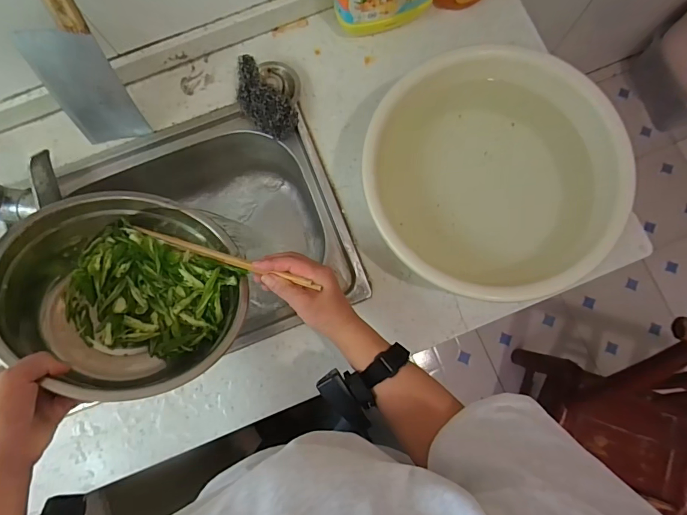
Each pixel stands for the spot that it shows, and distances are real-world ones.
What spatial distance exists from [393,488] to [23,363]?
319 millimetres

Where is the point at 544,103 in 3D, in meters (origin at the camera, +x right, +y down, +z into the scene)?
(0.273, -0.209, 0.559)

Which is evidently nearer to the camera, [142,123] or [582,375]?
[142,123]

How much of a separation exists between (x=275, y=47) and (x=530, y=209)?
45.2cm

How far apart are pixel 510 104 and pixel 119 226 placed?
546 mm

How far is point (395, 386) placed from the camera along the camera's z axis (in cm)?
43.9

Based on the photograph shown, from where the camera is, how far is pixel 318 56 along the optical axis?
63.9 cm

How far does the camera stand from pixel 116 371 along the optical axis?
450 millimetres

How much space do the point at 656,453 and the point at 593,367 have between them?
1.073 feet

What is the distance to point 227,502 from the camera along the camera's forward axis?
0.27m

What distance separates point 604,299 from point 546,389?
0.45 metres

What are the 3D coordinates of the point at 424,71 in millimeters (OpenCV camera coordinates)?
(98, -225, 497)

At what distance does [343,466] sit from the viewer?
273mm

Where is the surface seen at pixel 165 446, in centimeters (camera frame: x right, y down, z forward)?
(-23.6, 25.1, 54.5)

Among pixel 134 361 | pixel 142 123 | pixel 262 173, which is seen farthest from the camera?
pixel 262 173

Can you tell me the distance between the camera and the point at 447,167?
59.3cm

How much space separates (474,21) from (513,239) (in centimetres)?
35.2

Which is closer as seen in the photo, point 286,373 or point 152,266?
point 152,266

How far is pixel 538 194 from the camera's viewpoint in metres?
0.56

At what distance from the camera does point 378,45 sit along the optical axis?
2.108 ft

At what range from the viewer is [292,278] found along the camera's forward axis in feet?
1.55

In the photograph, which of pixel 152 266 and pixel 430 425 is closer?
pixel 430 425

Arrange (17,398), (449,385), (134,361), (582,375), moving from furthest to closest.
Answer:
(449,385) > (582,375) > (134,361) > (17,398)
